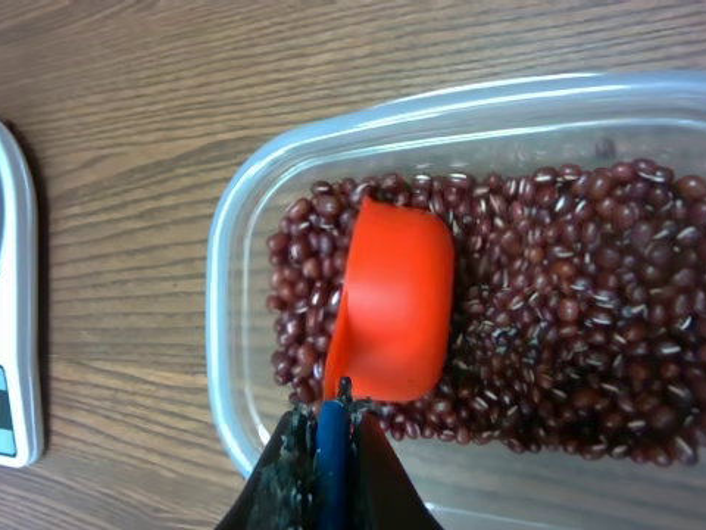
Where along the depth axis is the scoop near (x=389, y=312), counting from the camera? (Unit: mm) It's 133 mm away.
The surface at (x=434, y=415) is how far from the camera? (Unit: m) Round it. 0.17 m.
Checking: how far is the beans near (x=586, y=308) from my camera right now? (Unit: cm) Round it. Looks like 15 cm.
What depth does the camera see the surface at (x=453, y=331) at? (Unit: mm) Close to 166 mm.
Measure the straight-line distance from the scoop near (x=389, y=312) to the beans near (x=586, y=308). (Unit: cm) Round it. About 7 cm apart.
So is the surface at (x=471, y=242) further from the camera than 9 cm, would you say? yes
